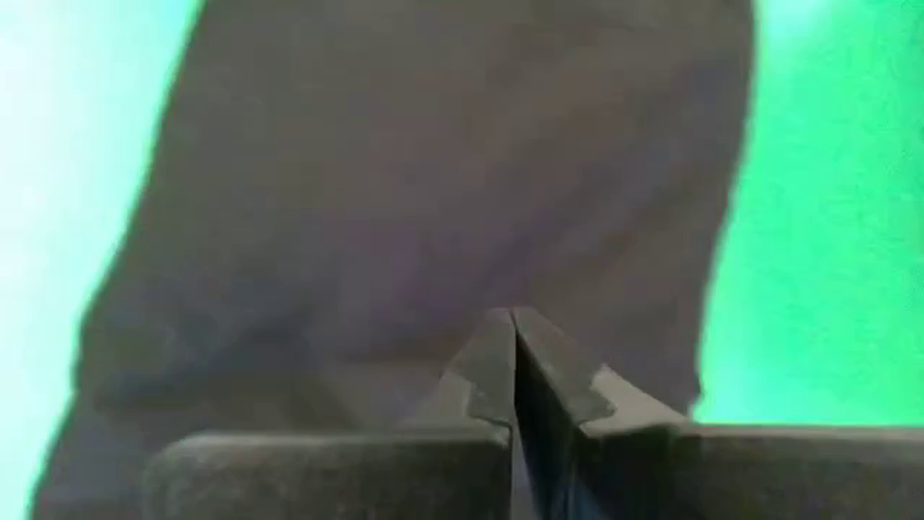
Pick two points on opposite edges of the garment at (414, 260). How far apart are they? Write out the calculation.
Physical size ≈ 21.8 cm
Edge pixels: (116, 260), (711, 260)
Size in pixels = 711 - 116 = 595 px
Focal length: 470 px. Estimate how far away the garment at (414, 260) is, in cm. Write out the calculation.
Depth = focal length · physical size / size in pixels = 470 · 21.8 / 595 = 17.2 cm
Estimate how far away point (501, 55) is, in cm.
18.6
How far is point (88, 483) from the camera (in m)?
0.14
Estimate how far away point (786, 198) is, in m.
0.21
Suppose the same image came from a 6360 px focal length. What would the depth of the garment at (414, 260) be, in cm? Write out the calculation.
Depth = focal length · physical size / size in pixels = 6360 · 21.8 / 595 = 233.0 cm
